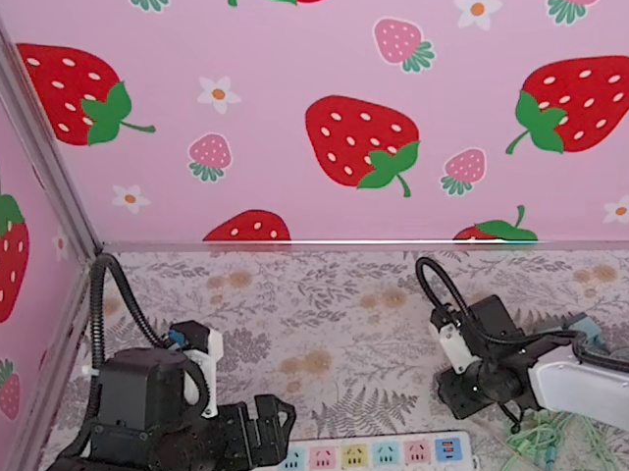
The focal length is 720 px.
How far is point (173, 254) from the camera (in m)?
1.238
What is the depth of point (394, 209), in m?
1.219
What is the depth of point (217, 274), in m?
1.206
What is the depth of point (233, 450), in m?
0.671
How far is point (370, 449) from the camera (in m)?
0.962
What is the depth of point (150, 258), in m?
1.230
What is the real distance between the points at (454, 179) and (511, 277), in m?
0.189
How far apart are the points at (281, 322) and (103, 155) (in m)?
0.384
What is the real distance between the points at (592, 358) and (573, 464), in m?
0.333
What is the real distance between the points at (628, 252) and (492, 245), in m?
0.235
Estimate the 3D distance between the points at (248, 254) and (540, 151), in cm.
51.6
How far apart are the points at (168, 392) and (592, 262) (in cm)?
84.7
